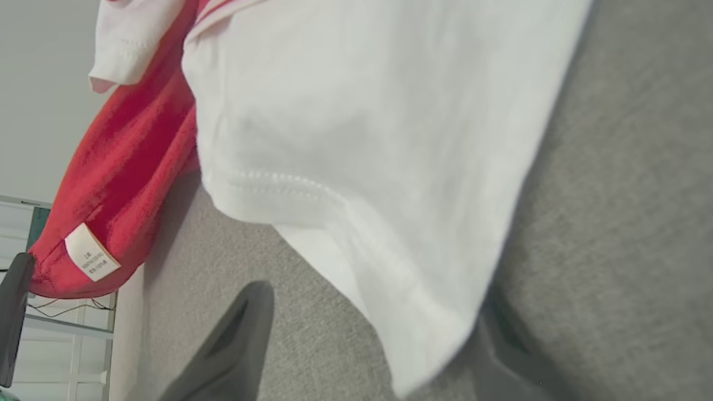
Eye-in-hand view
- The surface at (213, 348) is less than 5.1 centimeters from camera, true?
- no
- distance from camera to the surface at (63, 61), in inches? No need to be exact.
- 29 inches
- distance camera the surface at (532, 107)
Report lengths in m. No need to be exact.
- 0.07 meters
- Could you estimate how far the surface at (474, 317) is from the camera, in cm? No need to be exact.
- 8 centimeters
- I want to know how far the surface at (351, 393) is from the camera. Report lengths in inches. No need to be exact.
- 4 inches
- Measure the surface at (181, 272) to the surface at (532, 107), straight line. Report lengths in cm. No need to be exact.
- 22 centimeters
